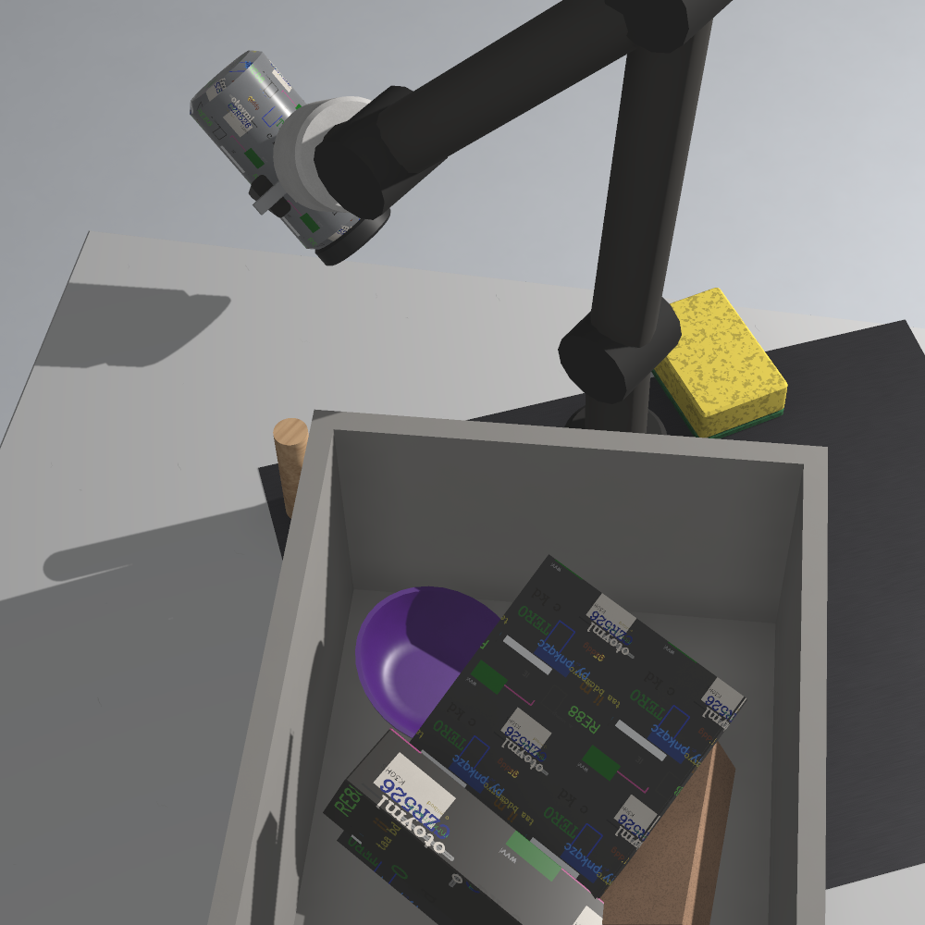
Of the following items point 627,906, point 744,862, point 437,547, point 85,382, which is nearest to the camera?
point 627,906

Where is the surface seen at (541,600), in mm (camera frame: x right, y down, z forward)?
(42, 74, 1068)

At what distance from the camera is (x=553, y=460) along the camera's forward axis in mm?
1165

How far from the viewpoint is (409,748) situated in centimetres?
103.8

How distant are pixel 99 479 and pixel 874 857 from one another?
57.0cm

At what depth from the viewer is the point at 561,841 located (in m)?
1.035

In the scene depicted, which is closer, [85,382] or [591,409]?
[591,409]

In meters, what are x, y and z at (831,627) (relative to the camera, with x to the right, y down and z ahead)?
(0.235, 0.105, 1.274)

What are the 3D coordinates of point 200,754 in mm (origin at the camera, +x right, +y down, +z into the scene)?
(-162, 180, 1231)

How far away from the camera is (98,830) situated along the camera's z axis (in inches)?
47.28

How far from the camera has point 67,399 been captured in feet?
4.619

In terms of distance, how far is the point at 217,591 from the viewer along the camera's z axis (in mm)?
1304

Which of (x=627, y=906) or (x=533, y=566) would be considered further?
(x=533, y=566)

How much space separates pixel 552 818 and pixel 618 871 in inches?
1.72

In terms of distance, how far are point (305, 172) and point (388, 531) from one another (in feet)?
0.743

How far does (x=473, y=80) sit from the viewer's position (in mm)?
1072

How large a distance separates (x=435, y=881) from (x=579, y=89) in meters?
1.714

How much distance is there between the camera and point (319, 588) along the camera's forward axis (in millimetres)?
1159

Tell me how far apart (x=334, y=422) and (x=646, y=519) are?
0.646 feet

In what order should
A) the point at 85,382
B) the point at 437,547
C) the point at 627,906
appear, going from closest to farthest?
1. the point at 627,906
2. the point at 437,547
3. the point at 85,382

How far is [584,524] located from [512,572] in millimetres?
73

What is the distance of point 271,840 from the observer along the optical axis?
106.1 cm
